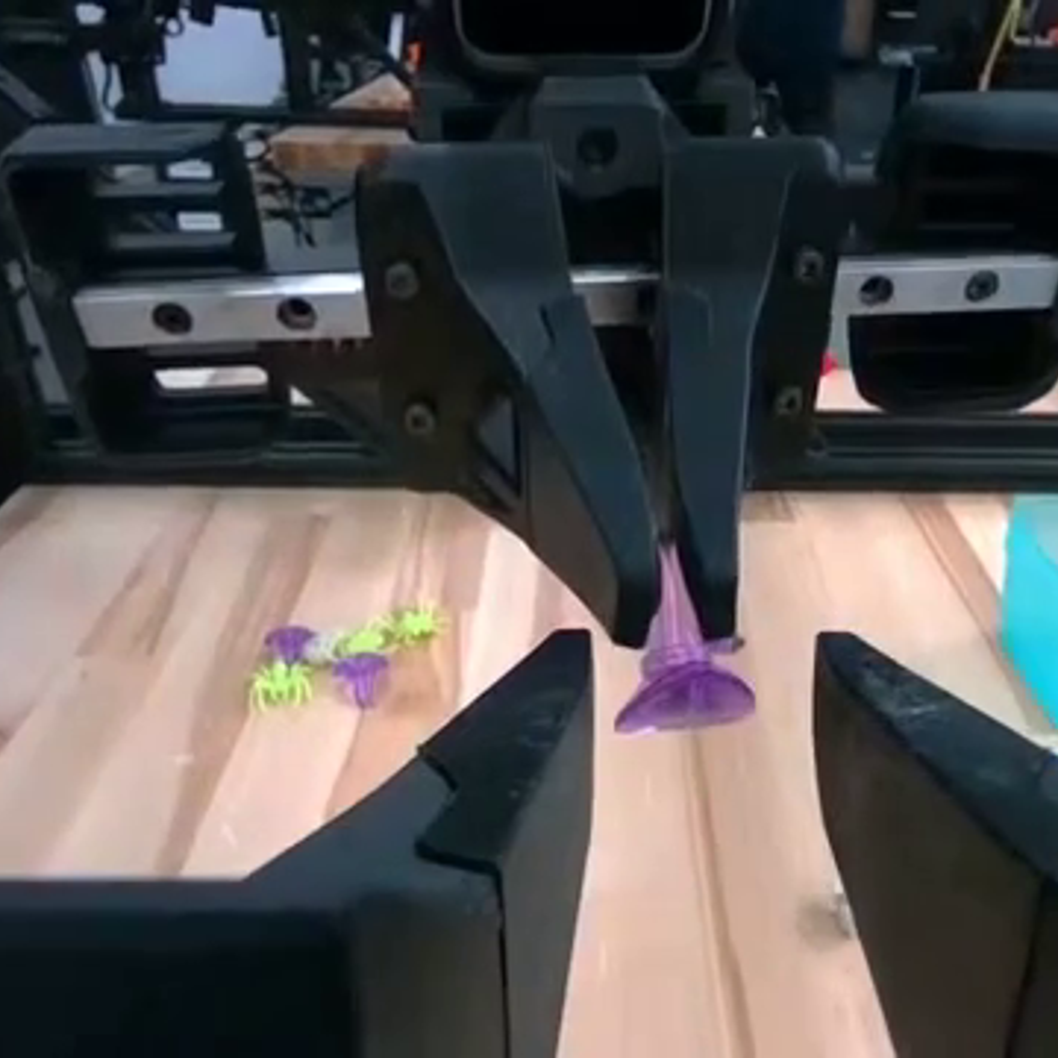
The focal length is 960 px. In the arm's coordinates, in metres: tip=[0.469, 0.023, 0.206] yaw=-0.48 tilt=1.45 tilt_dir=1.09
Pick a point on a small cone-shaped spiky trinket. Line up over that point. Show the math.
Small cone-shaped spiky trinket: pixel (683, 686)
Going straight down, the gripper lands at: (726, 685)
Offset right in the picture ≈ -0.005 m
Offset up in the picture ≈ -0.006 m
Picture right, in the arm's axes = (cos(yaw), sin(yaw)) = (cos(-0.48), sin(-0.48)) = (0.887, -0.462)
Picture up, in the arm's axes = (-sin(yaw), cos(yaw)) = (0.462, 0.887)
Move = offset right · picture right + offset up · picture up = -0.005 · (0.887, -0.462) + (-0.006) · (0.462, 0.887) = (-0.007, -0.003) m
Target = tip + move = (0.469, 0.023) + (-0.007, -0.003) = (0.462, 0.020) m
Distance to move = √((-0.007)² + (-0.003)²) = 0.008 m
Lined up to begin with (within 0.02 m)? 0.008 < 0.02, so yes
